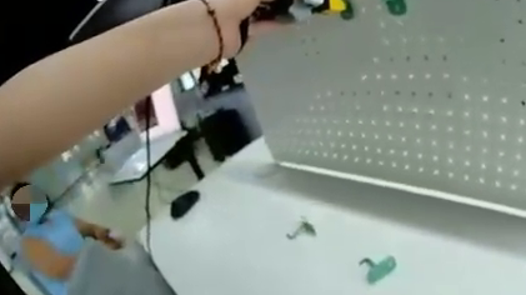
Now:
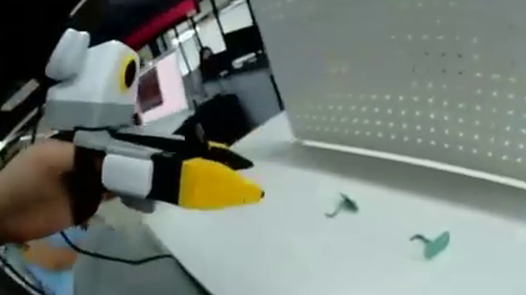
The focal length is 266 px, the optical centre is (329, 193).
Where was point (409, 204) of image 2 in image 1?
[368, 227]
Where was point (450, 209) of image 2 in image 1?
[408, 233]
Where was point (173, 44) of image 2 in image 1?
hidden
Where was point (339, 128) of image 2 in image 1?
[311, 151]
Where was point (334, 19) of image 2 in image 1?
[297, 46]
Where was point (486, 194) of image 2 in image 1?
[449, 217]
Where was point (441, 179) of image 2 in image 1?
[405, 201]
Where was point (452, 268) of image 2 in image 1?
[399, 293]
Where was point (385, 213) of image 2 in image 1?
[343, 236]
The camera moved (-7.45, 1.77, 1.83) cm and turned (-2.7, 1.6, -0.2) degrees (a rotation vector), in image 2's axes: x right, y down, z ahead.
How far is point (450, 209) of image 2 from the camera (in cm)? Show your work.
Match in image 1: (408, 233)
Lens distortion: too large to triangulate
Depth by eye ~ 36.8 cm
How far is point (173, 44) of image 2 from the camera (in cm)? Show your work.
Match in image 1: hidden, so can't triangulate
Depth by eye ~ 454.4 cm
